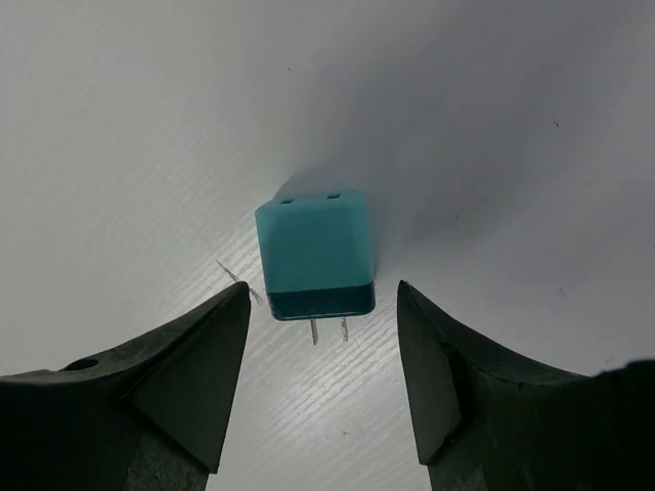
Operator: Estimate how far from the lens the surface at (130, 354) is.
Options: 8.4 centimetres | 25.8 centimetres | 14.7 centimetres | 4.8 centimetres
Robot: 8.4 centimetres
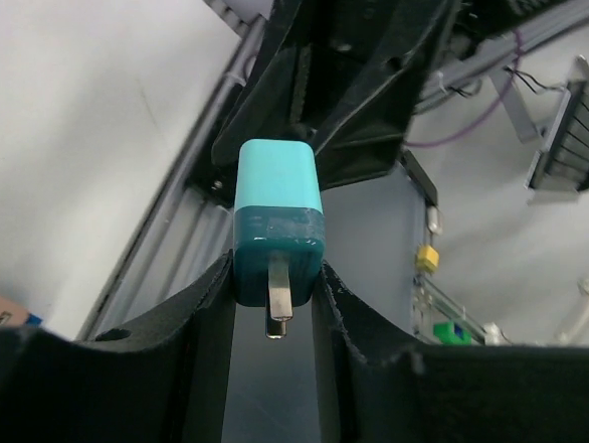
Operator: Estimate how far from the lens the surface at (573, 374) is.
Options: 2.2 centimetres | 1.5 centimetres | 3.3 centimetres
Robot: 3.3 centimetres
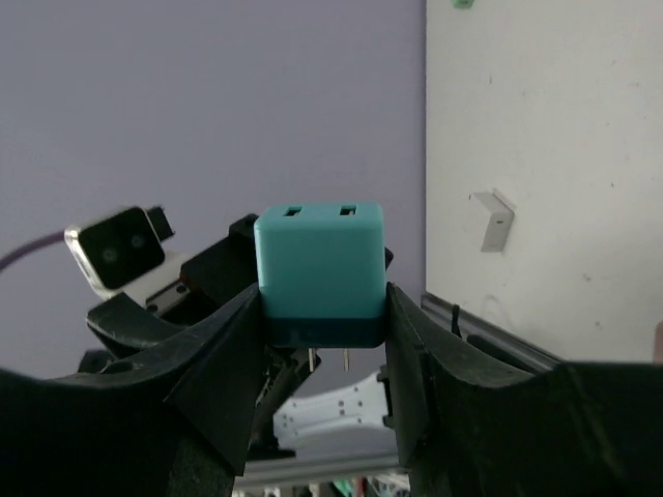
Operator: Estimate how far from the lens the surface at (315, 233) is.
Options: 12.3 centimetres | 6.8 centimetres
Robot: 12.3 centimetres
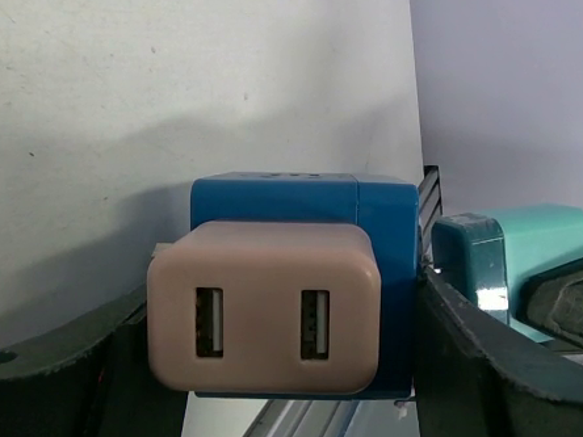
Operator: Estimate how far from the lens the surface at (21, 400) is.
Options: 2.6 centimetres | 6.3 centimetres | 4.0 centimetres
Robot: 6.3 centimetres
